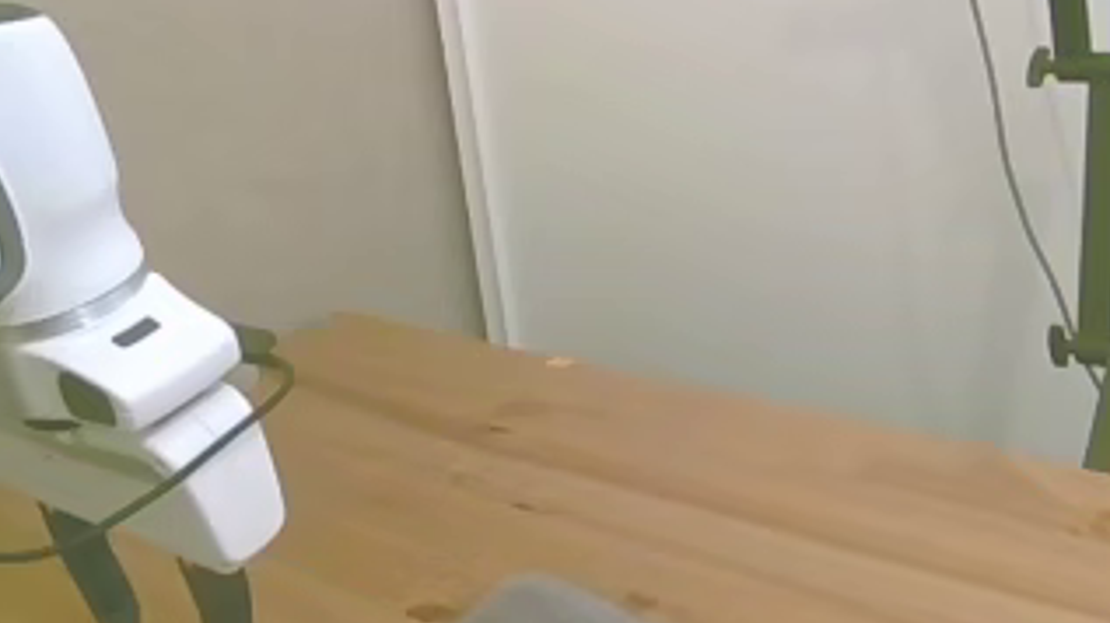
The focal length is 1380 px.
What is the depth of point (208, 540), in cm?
60.3
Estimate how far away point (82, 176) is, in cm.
59.3
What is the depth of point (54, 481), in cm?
67.2
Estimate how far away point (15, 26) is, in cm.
57.2
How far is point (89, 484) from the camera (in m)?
0.65
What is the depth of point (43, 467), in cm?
67.3
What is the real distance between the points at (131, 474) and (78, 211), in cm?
12.4
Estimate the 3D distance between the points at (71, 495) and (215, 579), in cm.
8.5
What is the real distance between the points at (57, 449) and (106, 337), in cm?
9.3
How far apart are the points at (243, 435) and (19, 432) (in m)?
0.15
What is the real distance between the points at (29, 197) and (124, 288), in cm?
6.3
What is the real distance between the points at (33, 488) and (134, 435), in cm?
13.6
